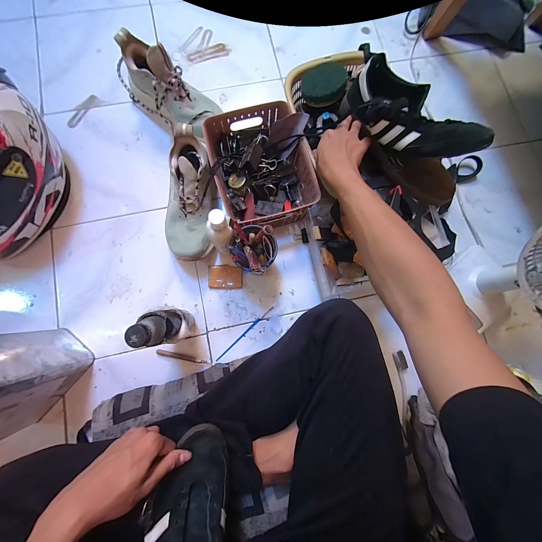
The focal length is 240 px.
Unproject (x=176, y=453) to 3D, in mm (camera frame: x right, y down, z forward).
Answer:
(-133, 255, 335)

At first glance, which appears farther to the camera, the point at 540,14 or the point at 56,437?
the point at 540,14

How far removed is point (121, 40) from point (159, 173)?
0.823 ft

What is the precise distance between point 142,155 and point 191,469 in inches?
25.44

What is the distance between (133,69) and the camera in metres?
0.51

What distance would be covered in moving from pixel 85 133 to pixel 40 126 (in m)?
0.14

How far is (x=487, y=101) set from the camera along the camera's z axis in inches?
25.25

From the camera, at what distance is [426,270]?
27.2 centimetres

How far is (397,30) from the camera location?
65.7 cm

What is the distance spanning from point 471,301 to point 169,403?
633mm

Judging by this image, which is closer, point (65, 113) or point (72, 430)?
point (72, 430)

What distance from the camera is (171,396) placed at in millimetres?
444

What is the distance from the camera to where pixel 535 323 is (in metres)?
0.53

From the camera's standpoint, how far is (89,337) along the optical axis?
503mm

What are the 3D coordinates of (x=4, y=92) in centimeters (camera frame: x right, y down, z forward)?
(-45.3, -30.4, 40.5)

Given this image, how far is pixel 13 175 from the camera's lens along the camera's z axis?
1.370ft

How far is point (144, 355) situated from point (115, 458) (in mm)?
230

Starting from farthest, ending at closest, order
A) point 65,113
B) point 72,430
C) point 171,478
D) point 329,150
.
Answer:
1. point 65,113
2. point 72,430
3. point 329,150
4. point 171,478

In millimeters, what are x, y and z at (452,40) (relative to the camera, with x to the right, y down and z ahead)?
(502, -637, 661)

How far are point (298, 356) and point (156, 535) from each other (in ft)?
0.93

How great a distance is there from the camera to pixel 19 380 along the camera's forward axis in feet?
1.13

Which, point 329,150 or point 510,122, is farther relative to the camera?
point 510,122

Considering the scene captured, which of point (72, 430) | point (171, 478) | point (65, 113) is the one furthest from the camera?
point (65, 113)
